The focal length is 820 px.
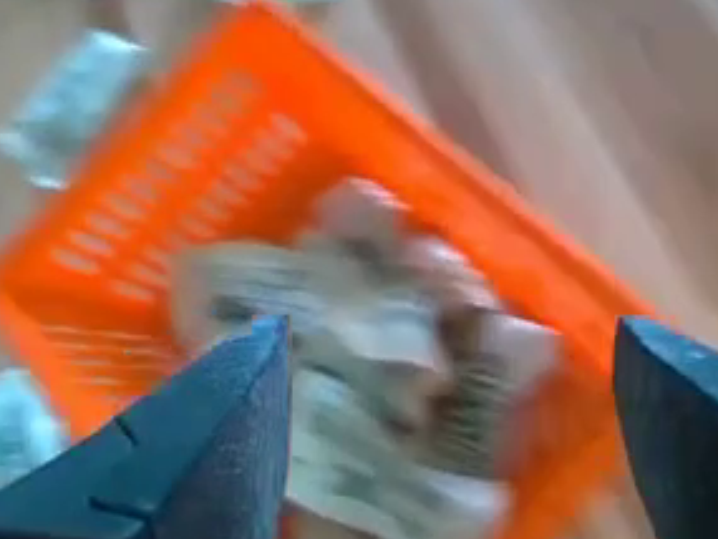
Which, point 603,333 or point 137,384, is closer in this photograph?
point 603,333

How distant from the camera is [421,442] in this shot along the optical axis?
0.22 m

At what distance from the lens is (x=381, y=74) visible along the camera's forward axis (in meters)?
0.27

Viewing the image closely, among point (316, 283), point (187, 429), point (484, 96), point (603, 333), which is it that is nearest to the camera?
point (187, 429)

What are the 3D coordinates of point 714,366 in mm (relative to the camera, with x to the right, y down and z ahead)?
(38, 10, 88)

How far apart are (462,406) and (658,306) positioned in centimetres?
6.0

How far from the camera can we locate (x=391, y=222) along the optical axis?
23.5 cm

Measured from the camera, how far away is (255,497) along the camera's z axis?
0.09 meters

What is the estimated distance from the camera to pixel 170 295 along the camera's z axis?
268mm

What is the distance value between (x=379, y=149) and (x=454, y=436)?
0.264 feet

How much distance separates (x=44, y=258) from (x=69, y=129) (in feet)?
0.29

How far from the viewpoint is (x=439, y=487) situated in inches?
7.76

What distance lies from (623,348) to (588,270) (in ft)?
0.23

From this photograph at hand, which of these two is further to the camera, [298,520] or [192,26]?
[192,26]

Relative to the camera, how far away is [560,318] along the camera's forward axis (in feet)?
0.69

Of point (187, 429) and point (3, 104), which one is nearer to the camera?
point (187, 429)

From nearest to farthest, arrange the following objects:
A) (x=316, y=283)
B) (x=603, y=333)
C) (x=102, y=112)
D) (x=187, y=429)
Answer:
(x=187, y=429) → (x=603, y=333) → (x=316, y=283) → (x=102, y=112)

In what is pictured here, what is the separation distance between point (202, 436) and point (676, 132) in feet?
0.64

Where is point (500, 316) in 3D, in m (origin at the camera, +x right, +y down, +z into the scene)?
(0.039, 0.012, 0.223)

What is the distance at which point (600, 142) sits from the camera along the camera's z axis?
0.24m

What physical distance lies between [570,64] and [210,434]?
20.5 cm

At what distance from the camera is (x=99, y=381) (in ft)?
0.74

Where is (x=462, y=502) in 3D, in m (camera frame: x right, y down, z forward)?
(0.024, 0.053, 0.193)
